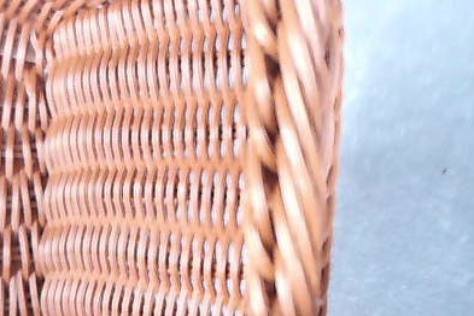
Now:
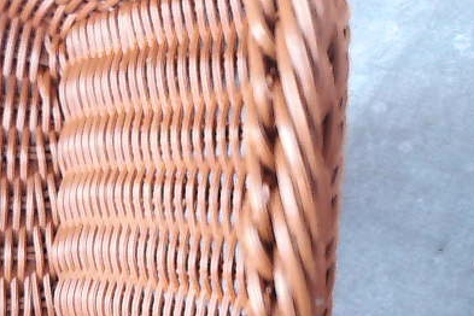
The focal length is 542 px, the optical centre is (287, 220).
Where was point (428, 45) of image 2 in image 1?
hidden
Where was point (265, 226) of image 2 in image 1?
moved
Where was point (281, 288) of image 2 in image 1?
moved
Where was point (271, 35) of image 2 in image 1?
moved
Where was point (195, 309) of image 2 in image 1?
moved
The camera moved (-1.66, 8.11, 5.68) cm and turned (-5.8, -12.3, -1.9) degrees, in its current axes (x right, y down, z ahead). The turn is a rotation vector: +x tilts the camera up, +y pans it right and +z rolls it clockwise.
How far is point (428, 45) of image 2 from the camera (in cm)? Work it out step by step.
Same point in image 1: hidden, so can't triangulate
Depth by eye ≈ 41.2 cm
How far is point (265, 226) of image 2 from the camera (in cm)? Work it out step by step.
Same point in image 1: it moved, so can't triangulate
Depth by eye ≈ 10.0 cm
